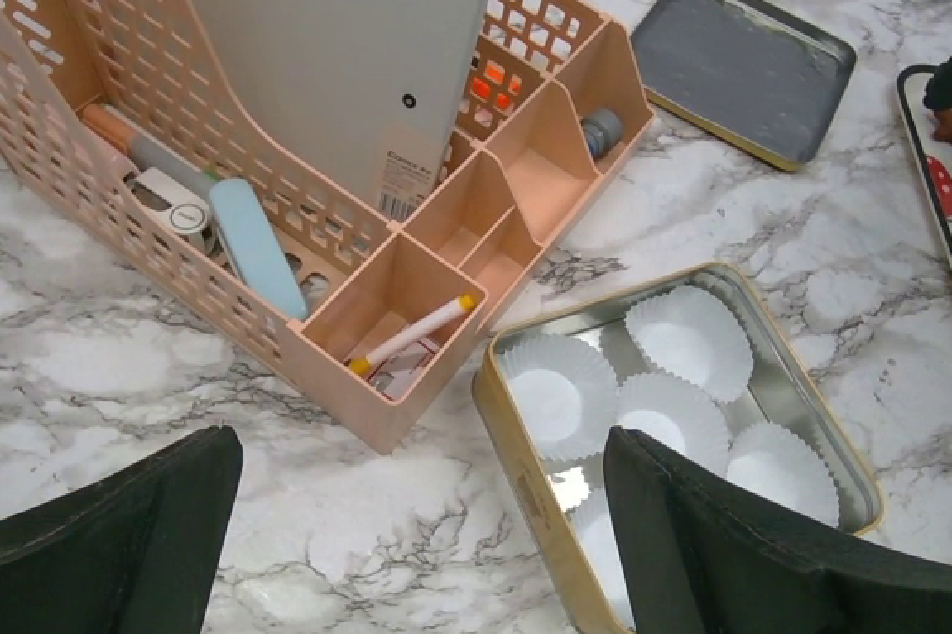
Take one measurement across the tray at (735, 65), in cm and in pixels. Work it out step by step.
True span ≈ 18.9 cm
Edge pixels: (644, 18), (833, 116)
Apparent span = sqrt((833 - 644)^2 + (116 - 18)^2) = 213 px
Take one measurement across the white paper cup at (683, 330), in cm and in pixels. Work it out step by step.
True span ≈ 8.5 cm
Edge pixels: (636, 304), (752, 368)
Apparent span = sqrt((752 - 636)^2 + (368 - 304)^2) = 132 px
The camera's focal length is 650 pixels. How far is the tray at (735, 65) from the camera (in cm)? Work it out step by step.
Distance from the camera = focal length * true span / apparent span = 650 * 18.9 / 213 = 57.7 cm
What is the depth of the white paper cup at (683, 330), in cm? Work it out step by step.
Distance from the camera = focal length * true span / apparent span = 650 * 8.5 / 132 = 41.9 cm
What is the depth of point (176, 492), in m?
0.116
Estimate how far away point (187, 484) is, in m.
0.121
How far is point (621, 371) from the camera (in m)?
0.414
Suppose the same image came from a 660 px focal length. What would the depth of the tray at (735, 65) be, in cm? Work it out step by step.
Distance from the camera = focal length * true span / apparent span = 660 * 18.9 / 213 = 58.6 cm
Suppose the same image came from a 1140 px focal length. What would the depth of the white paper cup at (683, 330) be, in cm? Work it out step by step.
Distance from the camera = focal length * true span / apparent span = 1140 * 8.5 / 132 = 73.4 cm
